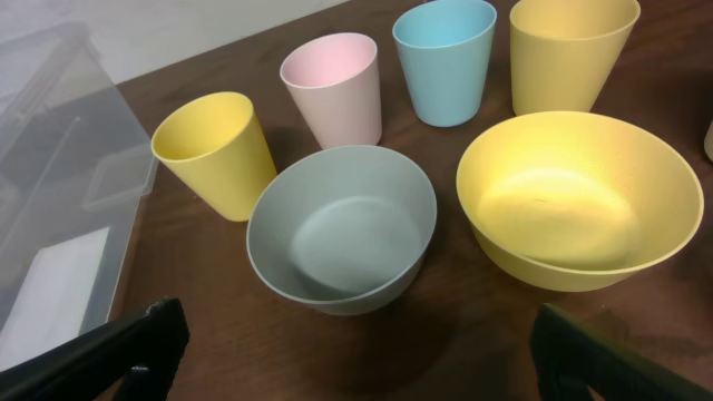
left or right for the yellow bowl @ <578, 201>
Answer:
right
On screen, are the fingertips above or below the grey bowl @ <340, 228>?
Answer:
below
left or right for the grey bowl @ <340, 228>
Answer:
left
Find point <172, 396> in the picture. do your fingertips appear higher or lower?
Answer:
higher
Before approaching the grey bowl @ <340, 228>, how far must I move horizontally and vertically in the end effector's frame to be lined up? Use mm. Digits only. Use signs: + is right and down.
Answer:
[-11, 61]
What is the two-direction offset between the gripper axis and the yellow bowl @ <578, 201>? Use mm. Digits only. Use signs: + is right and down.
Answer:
[150, 30]
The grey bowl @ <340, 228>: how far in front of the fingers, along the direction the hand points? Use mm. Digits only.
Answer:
165
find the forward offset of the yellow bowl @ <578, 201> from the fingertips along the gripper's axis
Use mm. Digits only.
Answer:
147
